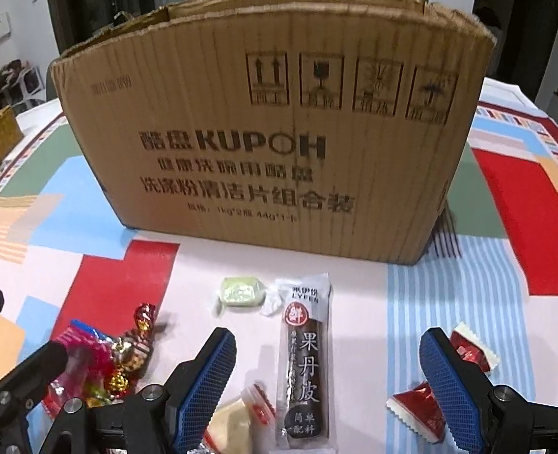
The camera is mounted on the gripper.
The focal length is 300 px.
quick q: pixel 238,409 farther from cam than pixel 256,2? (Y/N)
N

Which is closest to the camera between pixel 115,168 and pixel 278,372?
pixel 278,372

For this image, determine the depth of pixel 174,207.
196 millimeters

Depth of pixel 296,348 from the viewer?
147 millimeters

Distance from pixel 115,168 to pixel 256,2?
170 millimeters

